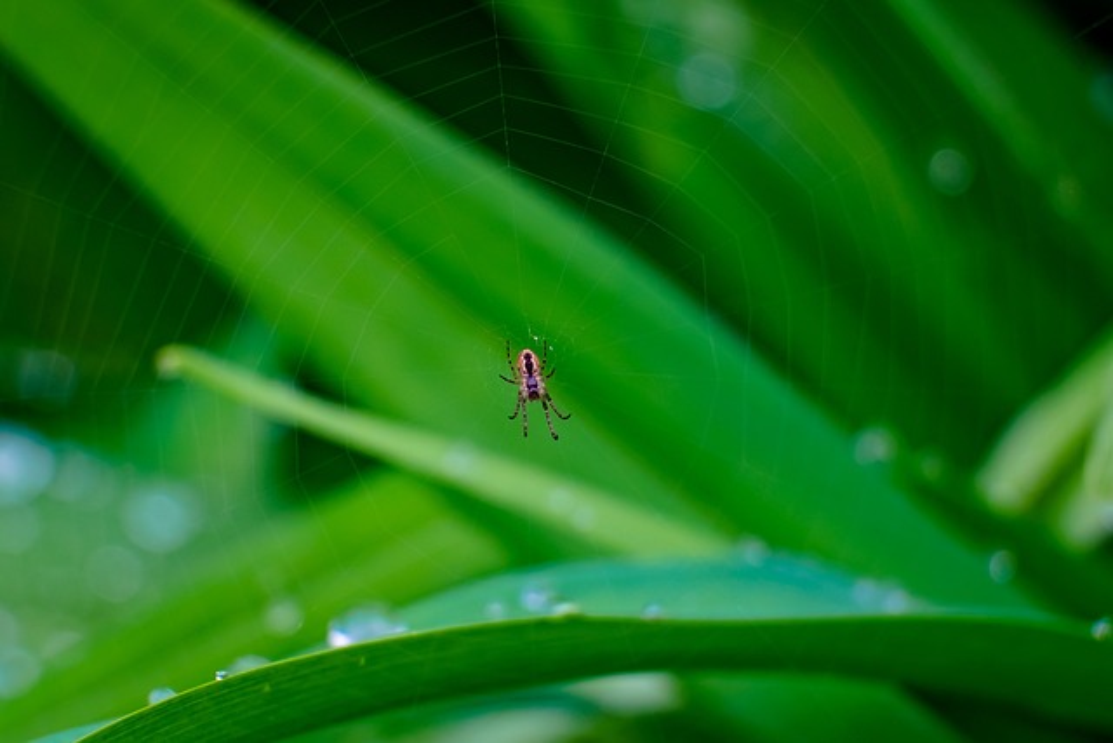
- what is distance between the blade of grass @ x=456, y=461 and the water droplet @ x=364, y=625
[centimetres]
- Somewhere around 3.0 cm.
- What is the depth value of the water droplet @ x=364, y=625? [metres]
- About 0.200 m from the camera.
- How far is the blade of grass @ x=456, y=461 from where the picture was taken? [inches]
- Approximately 8.7 in.
